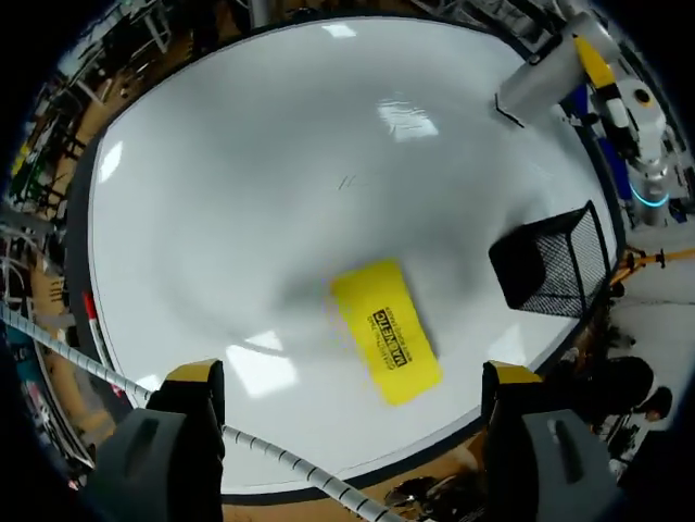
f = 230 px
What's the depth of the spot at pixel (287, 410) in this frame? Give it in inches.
6.6 inches
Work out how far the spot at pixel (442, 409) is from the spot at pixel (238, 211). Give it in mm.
264 millimeters
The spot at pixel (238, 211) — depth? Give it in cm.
17.4 centimeters
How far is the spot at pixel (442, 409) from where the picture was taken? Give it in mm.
181 millimeters
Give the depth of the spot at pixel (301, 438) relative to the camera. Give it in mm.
167 millimeters
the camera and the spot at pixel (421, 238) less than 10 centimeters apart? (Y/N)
N
